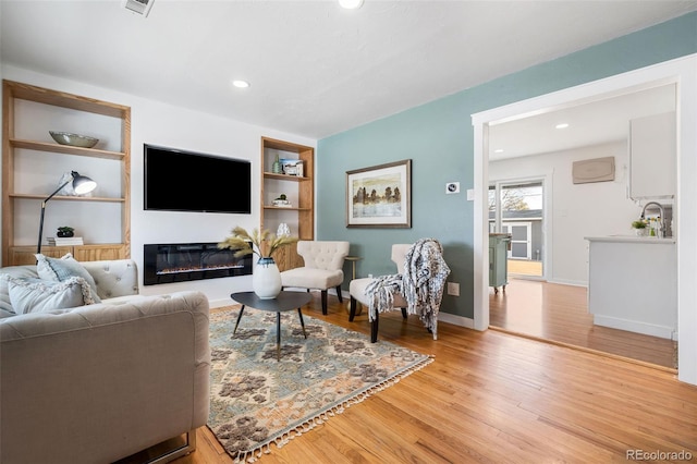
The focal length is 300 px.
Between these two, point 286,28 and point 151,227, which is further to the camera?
point 151,227

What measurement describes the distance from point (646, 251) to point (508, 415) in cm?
245

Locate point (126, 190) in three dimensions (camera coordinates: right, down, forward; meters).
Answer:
(-2.37, -0.45, 3.21)

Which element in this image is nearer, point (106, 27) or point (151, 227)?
point (106, 27)

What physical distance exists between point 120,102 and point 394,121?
9.98ft

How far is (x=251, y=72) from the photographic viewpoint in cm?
273

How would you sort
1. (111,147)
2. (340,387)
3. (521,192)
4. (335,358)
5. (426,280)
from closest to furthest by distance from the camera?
1. (340,387)
2. (335,358)
3. (426,280)
4. (111,147)
5. (521,192)

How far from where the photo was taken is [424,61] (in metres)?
2.54

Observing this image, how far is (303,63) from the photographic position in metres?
2.58

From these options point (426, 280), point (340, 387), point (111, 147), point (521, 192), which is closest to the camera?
point (340, 387)

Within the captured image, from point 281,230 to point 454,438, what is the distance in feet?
7.92

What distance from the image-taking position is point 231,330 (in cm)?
289

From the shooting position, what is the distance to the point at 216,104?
3.46 meters

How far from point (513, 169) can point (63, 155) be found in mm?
7174

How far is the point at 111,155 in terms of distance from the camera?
3.16 metres

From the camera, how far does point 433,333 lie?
2.72 metres

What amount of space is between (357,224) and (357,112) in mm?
1483

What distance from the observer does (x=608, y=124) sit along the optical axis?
4277mm

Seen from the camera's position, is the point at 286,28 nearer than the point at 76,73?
Yes

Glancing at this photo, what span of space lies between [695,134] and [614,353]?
5.45ft

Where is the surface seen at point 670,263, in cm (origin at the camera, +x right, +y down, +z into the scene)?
(291, 28, 271)

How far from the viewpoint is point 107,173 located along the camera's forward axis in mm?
3258

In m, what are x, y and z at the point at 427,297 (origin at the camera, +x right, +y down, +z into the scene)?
(0.71, 0.59, 2.70)
